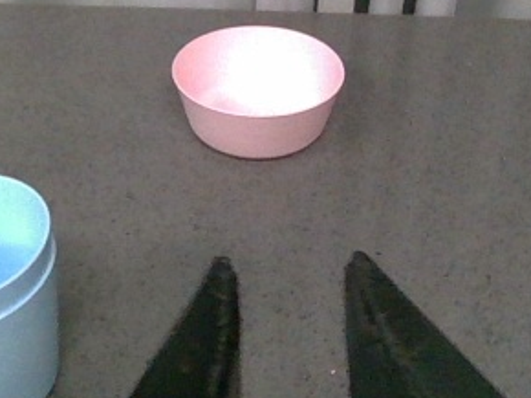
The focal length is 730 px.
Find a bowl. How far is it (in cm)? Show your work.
Position in the image: (259, 87)
Opposite edges: (180, 92), (337, 92)
Size in pixels = 337 - 180 = 157 px
Real size ~ 11.2 cm
Distance from the camera = focal length * real size / size in pixels = 730 * 11.2 / 157 = 52.1 cm
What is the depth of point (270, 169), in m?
0.49
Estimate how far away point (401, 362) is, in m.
0.08
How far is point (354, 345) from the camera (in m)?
0.09
